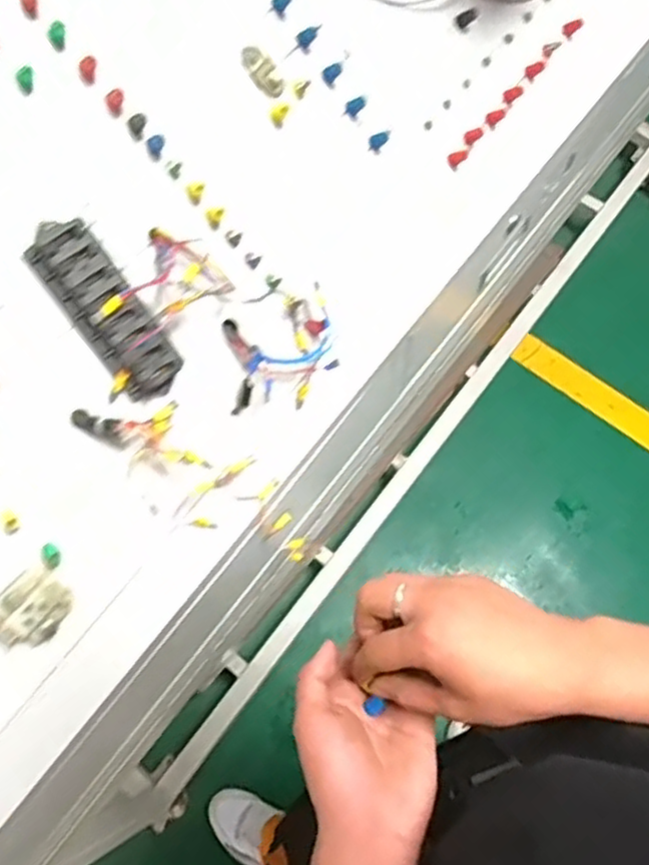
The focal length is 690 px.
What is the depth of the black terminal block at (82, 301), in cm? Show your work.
Opposite edges: (40, 224), (168, 392)
True span ≈ 15.8 cm
Span in the image = sqrt((168 - 40)^2 + (392 - 224)^2) = 211 px
Distance = focal length * true span / span in the image = 690 * 15.8 / 211 = 51.7 cm
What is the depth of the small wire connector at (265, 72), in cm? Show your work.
Opposite edges: (245, 46), (279, 97)
True span ≈ 5.0 cm
Span in the image = sqrt((279 - 245)^2 + (97 - 46)^2) = 61 px
Distance = focal length * true span / span in the image = 690 * 5.0 / 61 = 56.6 cm
